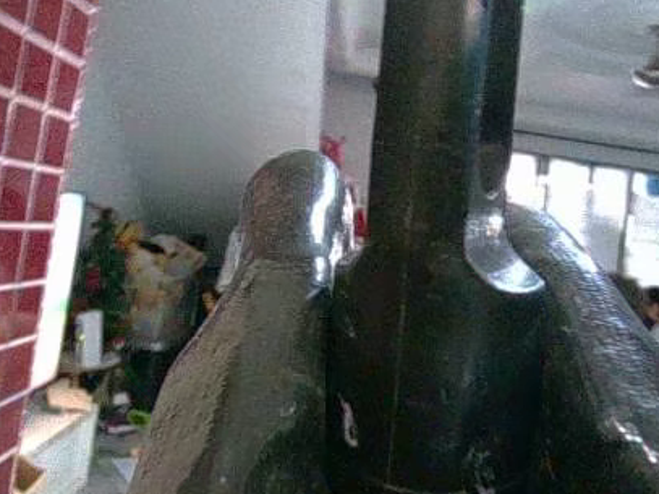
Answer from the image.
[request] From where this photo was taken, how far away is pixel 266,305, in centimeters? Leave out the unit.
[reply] 6.6
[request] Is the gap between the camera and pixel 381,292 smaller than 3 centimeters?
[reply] Nope
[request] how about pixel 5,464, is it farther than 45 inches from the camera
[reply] Nope
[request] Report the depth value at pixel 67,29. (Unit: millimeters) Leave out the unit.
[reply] 526
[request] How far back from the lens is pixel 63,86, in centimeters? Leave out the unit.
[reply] 54.1
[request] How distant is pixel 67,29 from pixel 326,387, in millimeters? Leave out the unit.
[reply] 542
